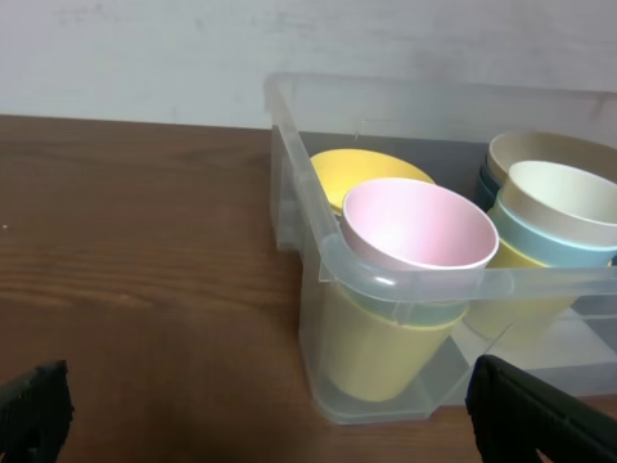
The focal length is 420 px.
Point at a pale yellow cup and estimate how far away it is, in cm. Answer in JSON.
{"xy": [377, 351], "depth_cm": 21.5}
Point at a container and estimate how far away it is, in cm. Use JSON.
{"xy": [431, 122], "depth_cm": 41.9}
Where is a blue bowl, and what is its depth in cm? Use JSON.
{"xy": [559, 252], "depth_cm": 24.5}
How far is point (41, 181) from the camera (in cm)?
44.6
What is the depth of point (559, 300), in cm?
19.9
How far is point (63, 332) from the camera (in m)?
0.296
